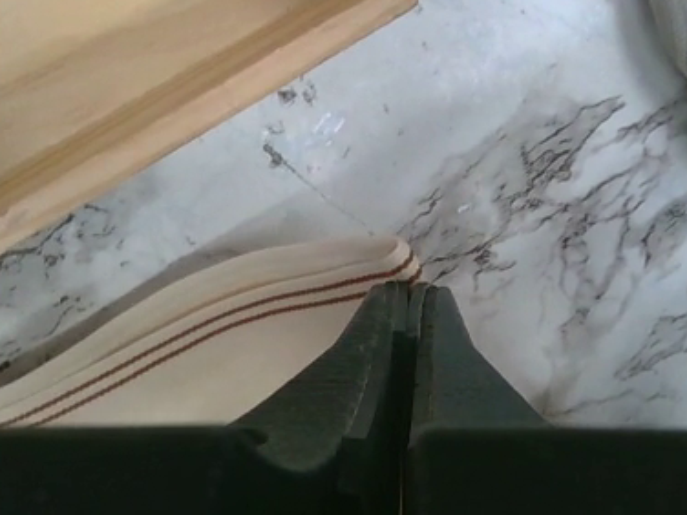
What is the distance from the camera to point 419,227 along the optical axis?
211 millimetres

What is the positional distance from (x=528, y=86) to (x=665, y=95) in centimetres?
5.2

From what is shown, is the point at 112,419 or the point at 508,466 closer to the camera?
the point at 508,466

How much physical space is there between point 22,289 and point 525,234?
140 millimetres

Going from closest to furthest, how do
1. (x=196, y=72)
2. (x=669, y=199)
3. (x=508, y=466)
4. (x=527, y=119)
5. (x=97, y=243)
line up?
(x=508, y=466)
(x=196, y=72)
(x=97, y=243)
(x=527, y=119)
(x=669, y=199)

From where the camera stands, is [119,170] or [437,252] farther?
[437,252]

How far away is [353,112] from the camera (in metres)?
0.20

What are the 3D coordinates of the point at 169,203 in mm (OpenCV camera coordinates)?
(-44, -14, 190)

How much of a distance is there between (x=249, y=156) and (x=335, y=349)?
0.10 m

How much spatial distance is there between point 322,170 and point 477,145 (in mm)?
47

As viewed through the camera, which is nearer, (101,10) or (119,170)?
(119,170)

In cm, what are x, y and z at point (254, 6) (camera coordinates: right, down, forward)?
(-2.1, -6.1, 17.6)

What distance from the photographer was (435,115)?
7.93 inches

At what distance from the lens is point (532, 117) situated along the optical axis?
0.21m

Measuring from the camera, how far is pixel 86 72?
0.564 feet

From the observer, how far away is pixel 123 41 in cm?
17.2

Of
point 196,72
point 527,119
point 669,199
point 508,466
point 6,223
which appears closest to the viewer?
point 508,466

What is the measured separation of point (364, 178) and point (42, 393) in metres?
0.09

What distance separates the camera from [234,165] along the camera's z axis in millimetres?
191

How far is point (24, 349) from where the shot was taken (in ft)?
0.63

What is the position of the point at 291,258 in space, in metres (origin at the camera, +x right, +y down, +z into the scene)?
(-0.012, 0.000, 0.178)

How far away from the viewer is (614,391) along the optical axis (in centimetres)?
25.4

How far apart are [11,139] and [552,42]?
0.475 ft
